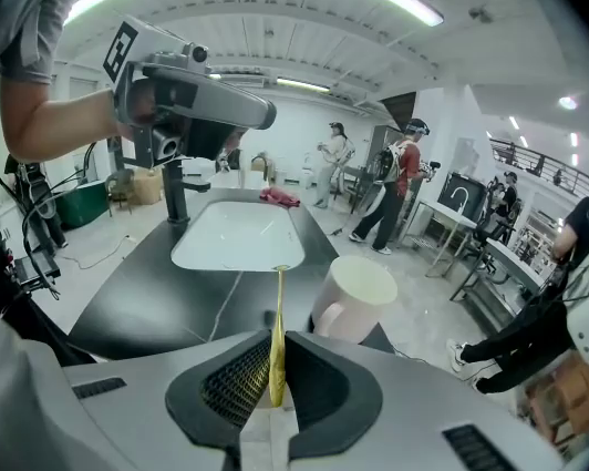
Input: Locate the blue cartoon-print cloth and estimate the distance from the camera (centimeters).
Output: Not found.
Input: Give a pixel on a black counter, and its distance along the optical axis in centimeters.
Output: [144, 296], 19.2 centimetres
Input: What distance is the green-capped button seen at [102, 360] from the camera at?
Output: Not in frame.
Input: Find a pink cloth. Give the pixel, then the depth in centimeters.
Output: [280, 197], 67.3 centimetres
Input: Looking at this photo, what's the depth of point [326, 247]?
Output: Approx. 42.2 centimetres.
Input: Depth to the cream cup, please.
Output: Approx. 16.3 centimetres.
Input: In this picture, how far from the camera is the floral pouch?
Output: Not in this picture.
